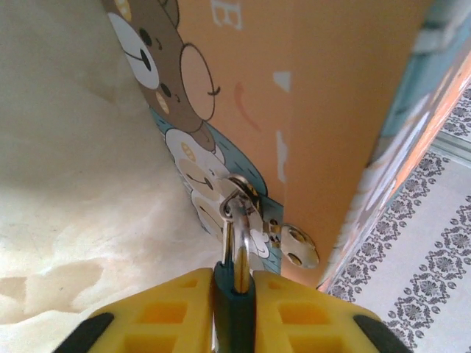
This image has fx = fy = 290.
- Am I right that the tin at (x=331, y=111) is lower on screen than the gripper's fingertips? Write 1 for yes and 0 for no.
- 0.
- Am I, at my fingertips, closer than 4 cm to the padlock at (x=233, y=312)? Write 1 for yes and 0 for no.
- 1
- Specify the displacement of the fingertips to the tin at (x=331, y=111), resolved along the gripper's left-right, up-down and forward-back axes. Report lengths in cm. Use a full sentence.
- The arm brings its fingertips to the tin at (x=331, y=111) by translating the gripper 1.6 cm right, 6.1 cm up and 2.2 cm back.
